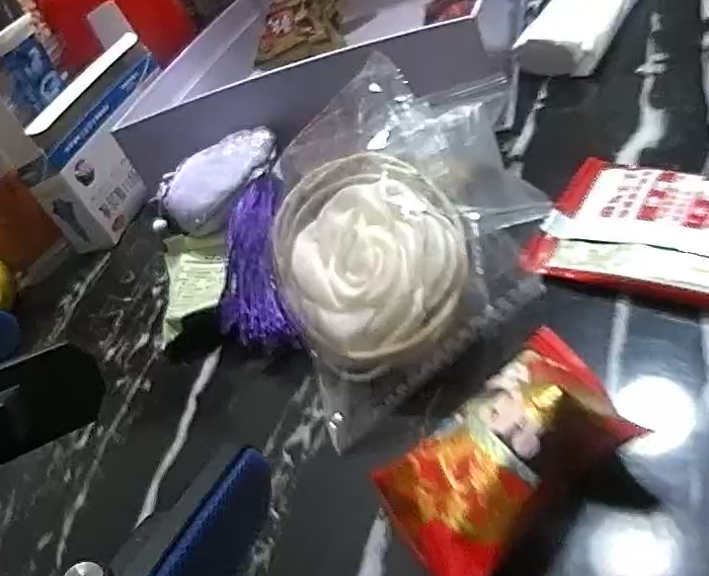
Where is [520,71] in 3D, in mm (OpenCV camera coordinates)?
(83, -114, 295)

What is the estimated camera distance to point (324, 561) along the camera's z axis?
162 millimetres

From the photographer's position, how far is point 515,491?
12.2cm

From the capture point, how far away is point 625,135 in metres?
0.23

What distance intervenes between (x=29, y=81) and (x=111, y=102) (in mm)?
65

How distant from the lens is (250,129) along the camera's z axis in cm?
29.7

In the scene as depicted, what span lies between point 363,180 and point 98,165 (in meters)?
0.22

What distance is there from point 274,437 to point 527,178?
14.0 cm

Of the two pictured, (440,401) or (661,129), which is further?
(661,129)

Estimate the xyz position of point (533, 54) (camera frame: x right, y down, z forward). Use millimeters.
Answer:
(86, -118, 280)

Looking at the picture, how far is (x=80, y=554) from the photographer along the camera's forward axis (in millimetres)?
204

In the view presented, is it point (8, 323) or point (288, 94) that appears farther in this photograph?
point (288, 94)

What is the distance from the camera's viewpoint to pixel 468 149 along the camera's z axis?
211 mm

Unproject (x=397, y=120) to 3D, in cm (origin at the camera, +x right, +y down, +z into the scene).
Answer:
(1.4, -5.9, 20.8)

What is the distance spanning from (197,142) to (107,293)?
0.10 meters

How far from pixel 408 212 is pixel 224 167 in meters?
0.12

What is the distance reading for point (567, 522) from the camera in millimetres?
139

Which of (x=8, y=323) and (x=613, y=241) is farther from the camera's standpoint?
(x=8, y=323)

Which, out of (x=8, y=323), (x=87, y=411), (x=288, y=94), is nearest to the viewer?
(x=87, y=411)

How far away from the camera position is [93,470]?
0.23 meters

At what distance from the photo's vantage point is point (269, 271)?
0.22 m

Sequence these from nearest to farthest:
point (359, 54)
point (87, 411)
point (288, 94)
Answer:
point (87, 411) < point (359, 54) < point (288, 94)

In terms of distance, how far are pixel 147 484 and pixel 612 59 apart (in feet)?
0.95
